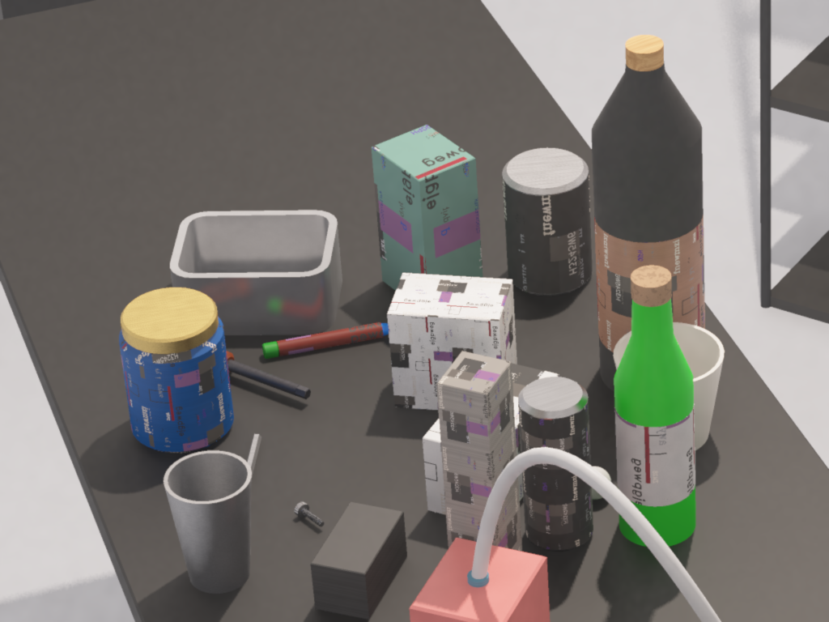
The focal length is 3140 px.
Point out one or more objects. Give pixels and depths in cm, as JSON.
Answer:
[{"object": "can", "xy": [547, 221], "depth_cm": 267.8}]

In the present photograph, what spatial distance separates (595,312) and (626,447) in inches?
13.01

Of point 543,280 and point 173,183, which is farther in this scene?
point 173,183

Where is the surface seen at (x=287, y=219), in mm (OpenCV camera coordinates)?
(-111, -80, 2753)

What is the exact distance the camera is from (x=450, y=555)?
2.324 m

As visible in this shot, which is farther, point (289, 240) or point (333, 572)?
point (289, 240)

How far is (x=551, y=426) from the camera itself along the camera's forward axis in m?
2.358

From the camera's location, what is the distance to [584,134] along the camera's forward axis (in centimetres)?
465.2

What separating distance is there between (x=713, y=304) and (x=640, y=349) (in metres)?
1.929

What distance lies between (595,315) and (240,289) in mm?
305

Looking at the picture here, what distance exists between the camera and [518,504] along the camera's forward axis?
2365 mm

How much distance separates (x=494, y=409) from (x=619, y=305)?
0.296m

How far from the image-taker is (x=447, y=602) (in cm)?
227.9

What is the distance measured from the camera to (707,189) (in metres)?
4.501

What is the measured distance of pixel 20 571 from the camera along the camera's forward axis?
386.9 cm

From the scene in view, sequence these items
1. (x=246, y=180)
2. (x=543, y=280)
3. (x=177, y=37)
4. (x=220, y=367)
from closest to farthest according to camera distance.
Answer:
(x=220, y=367) → (x=543, y=280) → (x=246, y=180) → (x=177, y=37)

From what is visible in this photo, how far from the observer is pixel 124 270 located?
9.198 feet

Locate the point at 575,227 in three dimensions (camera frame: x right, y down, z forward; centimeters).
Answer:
(13.8, -7.1, 269.1)
